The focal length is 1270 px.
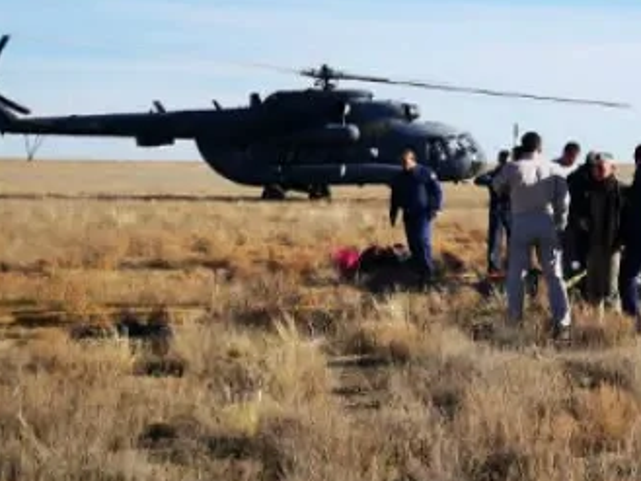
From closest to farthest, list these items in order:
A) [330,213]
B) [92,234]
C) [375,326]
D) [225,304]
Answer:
[375,326] → [225,304] → [92,234] → [330,213]

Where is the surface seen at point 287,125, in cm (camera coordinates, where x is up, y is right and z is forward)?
(349, -99, 3903)

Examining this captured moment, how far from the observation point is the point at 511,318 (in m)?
13.1

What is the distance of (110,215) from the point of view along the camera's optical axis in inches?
1541

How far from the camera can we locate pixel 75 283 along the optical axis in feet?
61.8

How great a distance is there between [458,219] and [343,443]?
30.9 m

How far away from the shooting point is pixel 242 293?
17578mm

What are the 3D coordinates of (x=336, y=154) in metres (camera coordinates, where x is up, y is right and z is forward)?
(2.61, 0.48, 38.98)

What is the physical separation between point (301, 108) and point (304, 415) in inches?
1180

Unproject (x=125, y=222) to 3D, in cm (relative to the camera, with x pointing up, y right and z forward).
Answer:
(49, -515, 3525)

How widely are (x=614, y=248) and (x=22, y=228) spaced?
73.9 ft

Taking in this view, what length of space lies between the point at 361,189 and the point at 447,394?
5422cm

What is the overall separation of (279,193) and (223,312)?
1061 inches

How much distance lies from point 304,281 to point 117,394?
368 inches

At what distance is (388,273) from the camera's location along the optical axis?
18.4 metres

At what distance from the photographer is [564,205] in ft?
41.2

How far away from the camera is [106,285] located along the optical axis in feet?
64.8

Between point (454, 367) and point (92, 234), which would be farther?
point (92, 234)

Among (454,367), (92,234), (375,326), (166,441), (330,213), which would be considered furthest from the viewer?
(330,213)

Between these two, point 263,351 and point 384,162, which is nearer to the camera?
point 263,351

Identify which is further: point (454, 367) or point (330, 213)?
point (330, 213)

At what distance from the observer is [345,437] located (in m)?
8.27

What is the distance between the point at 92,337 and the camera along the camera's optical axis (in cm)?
1407
